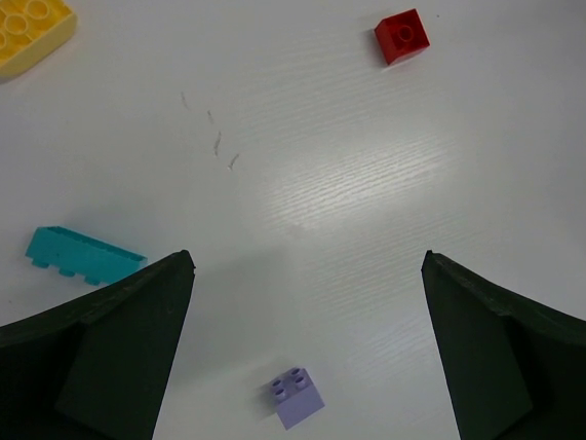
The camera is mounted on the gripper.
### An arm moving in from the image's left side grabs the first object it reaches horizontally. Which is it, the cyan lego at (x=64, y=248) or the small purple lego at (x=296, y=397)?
the cyan lego

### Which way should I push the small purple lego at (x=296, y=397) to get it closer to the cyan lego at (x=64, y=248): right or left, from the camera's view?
left

